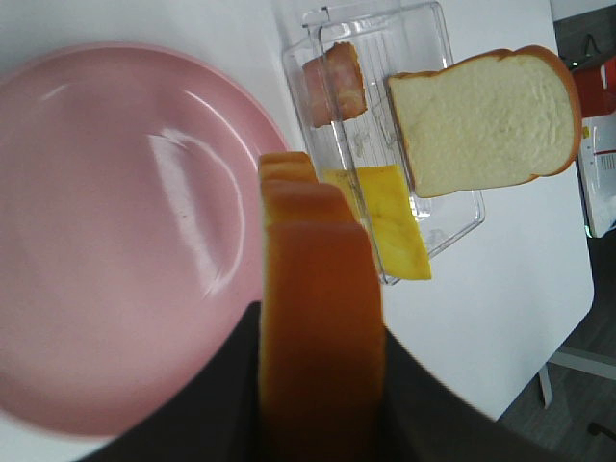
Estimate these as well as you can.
1. distance camera the point at (197, 93)
(A) 102.5 cm
(B) 54.6 cm
(C) 15.5 cm
(D) 29.1 cm
D
2. distance camera the point at (484, 420)
(A) 6.9 cm
(B) 4.7 cm
(C) 3.2 cm
(D) 10.1 cm
A
3. distance camera the point at (336, 360)
(A) 1.0 cm
(B) 1.9 cm
(C) 7.4 cm
(D) 3.8 cm
C
4. distance camera the point at (109, 156)
(A) 54.1 cm
(B) 27.1 cm
(C) 107.8 cm
B
5. distance camera the point at (603, 345)
(A) 831.8 cm
(B) 233.4 cm
(C) 440.6 cm
(D) 123.6 cm
B
6. distance camera the point at (50, 439)
(A) 56.7 cm
(B) 12.0 cm
(C) 26.1 cm
C
7. How far apart are the point at (109, 156) and the point at (336, 360) in real space, point to point?
(A) 2.5 cm
(B) 5.3 cm
(C) 23.6 cm
(D) 11.1 cm
C
